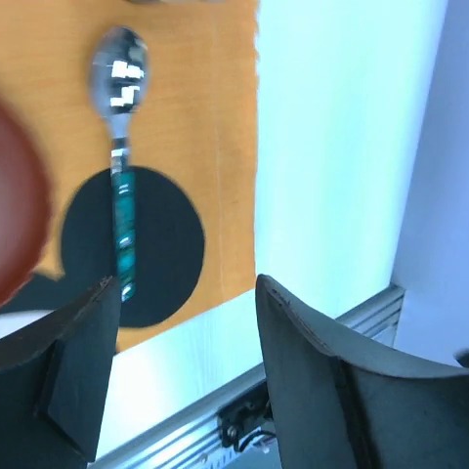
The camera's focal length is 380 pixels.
Question: Which side of the image is free of the orange fabric at (27, 49), right or left?
Answer: Right.

Question: To get the spoon at (118, 78) out of the picture by the shortest sideways route, do I slide it right or left?
Answer: Left.

Question: If the robot kept only the left half of the image, would the part of the orange fabric at (27, 49) still be visible?
Answer: Yes.

